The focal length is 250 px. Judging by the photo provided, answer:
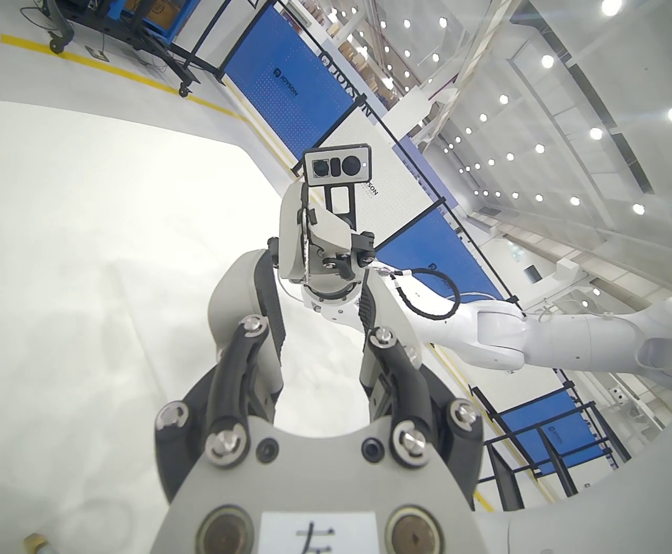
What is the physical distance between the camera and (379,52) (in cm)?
529.5

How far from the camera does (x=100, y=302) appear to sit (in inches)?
8.70

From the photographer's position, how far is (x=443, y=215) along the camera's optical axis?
2833 millimetres

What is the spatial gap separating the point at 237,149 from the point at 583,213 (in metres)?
6.512

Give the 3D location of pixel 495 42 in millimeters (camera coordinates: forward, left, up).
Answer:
(3662, -2719, 3771)

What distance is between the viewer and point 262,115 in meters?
2.908

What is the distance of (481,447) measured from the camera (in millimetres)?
64

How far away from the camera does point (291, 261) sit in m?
0.147

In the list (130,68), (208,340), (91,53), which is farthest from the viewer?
(130,68)

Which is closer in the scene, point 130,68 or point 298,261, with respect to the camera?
point 298,261

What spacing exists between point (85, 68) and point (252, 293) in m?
2.182

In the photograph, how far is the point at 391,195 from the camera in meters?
2.908

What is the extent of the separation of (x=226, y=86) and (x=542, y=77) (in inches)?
181.04

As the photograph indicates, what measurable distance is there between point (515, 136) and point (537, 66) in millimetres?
1404

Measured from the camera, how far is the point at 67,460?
152 mm

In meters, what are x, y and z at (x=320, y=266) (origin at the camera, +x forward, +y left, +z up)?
(0.197, 0.005, 0.008)

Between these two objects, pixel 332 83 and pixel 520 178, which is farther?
pixel 520 178

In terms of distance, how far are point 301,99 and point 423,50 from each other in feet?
13.267

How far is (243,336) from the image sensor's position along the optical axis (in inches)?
3.38

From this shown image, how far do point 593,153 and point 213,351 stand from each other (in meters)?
5.790

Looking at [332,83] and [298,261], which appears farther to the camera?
[332,83]

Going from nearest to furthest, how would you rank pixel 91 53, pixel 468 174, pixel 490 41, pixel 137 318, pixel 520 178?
1. pixel 137 318
2. pixel 91 53
3. pixel 490 41
4. pixel 520 178
5. pixel 468 174

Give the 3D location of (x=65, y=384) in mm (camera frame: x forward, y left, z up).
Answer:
(173, 196, -80)
